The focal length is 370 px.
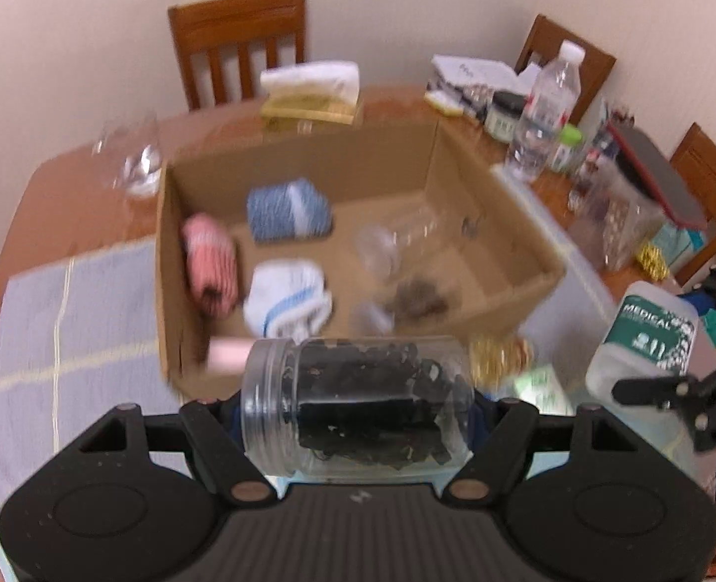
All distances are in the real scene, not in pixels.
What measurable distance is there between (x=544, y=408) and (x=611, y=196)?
10.49 inches

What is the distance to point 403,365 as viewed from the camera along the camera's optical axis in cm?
11.0

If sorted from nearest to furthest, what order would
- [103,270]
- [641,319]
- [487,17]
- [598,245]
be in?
1. [641,319]
2. [103,270]
3. [598,245]
4. [487,17]

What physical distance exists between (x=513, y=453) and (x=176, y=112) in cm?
123.1

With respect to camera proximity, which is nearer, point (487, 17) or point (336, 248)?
point (336, 248)

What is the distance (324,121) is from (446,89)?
0.335 metres

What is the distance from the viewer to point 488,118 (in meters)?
0.536

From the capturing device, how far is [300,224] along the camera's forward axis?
14.09 inches

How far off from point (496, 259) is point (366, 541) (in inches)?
12.97

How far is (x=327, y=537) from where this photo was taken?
48 mm

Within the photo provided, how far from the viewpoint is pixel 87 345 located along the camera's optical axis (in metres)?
0.292

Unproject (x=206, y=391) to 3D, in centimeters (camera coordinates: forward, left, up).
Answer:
(20.5, 9.2, -6.0)

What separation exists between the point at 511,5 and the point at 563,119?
3.385ft

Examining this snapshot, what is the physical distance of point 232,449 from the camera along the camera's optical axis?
0.073 m

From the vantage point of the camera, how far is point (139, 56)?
2.502ft

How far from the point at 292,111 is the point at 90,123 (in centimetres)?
89.7

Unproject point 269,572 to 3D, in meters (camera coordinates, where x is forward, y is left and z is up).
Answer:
(0.040, 0.012, -0.039)

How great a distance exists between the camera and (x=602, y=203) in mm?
372

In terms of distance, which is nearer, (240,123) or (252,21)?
(240,123)

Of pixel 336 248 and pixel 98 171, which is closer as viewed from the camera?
pixel 336 248

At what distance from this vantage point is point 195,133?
50.7 cm

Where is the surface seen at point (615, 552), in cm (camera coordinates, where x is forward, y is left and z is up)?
(3.5, -4.0, -4.0)

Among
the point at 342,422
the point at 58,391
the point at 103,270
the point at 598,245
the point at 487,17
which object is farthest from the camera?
the point at 487,17
